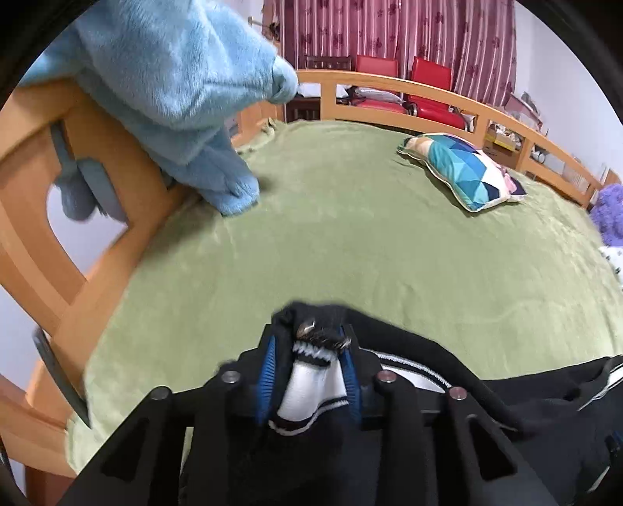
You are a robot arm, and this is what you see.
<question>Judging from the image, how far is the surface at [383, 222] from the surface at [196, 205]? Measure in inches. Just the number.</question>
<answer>15.3</answer>
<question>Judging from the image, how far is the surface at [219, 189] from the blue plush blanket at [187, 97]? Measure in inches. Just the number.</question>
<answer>9.2</answer>
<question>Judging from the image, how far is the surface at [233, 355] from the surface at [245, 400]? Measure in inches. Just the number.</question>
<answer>8.4</answer>
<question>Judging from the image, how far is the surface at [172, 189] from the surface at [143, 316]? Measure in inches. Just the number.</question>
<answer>11.1</answer>
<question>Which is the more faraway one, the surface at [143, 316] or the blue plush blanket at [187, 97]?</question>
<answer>surface at [143, 316]</answer>
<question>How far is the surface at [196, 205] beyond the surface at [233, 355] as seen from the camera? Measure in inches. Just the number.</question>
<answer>7.9</answer>
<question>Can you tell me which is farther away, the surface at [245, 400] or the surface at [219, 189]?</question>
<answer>surface at [219, 189]</answer>
